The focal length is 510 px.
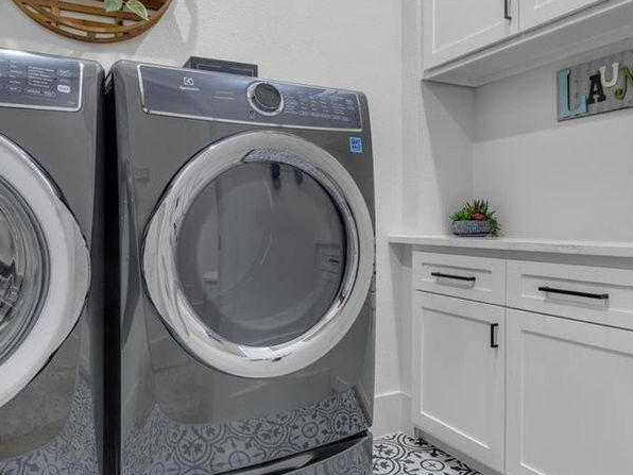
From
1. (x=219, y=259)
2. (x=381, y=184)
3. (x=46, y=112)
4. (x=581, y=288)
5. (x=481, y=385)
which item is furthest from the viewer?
(x=381, y=184)

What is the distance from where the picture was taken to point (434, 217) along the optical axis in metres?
2.30

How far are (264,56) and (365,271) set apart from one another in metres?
1.14

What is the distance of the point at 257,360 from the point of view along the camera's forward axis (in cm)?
114

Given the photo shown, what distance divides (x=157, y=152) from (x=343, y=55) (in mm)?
1389

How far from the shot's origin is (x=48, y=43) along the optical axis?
1.66m

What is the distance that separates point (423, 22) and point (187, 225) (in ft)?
5.32

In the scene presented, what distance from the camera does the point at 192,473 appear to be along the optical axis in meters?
1.09

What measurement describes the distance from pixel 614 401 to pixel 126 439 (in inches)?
49.4

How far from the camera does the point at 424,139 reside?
2.27 m

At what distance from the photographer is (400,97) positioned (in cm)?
234

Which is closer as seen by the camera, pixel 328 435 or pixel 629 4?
pixel 328 435

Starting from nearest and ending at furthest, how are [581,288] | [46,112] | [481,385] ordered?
[46,112] → [581,288] → [481,385]

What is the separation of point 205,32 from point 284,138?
100 cm

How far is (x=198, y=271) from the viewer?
1.09 m

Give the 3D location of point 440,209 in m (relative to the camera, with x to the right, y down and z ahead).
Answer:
(0.55, -0.13, 2.32)

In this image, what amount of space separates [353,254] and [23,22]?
4.38ft

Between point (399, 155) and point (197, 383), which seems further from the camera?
point (399, 155)

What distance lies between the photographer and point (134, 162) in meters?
1.00

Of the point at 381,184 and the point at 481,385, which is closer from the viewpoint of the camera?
the point at 481,385

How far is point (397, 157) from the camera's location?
232cm

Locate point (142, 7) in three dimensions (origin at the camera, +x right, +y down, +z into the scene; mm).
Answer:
(-594, -784, 1711)

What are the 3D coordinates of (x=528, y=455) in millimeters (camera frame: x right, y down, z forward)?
(661, 681, 1666)
